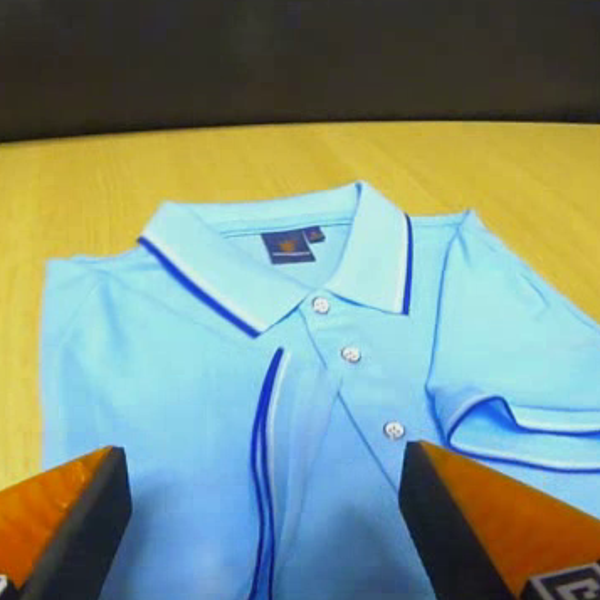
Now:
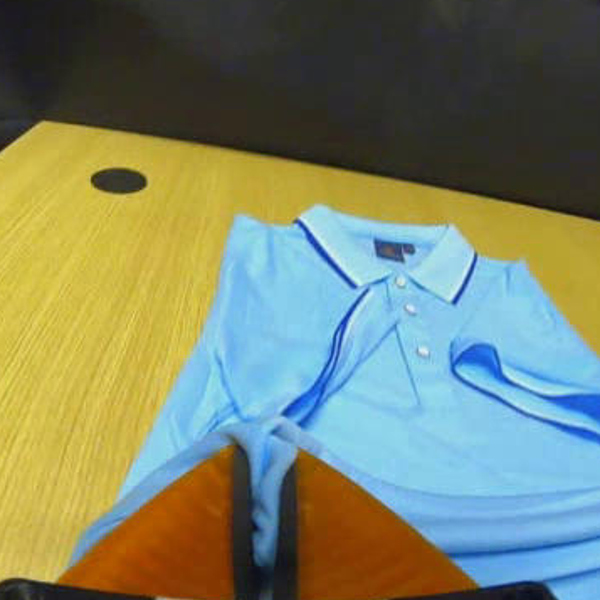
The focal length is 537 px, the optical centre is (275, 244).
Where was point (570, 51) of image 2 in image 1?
out of view
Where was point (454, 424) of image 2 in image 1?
hidden
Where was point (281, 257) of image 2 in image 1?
[129, 316]
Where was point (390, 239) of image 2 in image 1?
[284, 227]
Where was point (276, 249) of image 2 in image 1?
[118, 304]
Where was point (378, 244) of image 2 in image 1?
[270, 241]
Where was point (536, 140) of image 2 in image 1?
[433, 46]
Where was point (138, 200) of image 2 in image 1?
out of view
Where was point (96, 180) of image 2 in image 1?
out of view
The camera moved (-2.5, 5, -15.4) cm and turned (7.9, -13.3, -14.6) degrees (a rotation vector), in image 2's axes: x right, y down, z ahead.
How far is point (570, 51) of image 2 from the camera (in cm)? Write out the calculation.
Same point in image 1: out of view, so can't triangulate
Estimated depth ~ 50.9 cm
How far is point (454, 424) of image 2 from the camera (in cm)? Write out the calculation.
Same point in image 1: hidden, so can't triangulate
Estimated depth ~ 28.0 cm
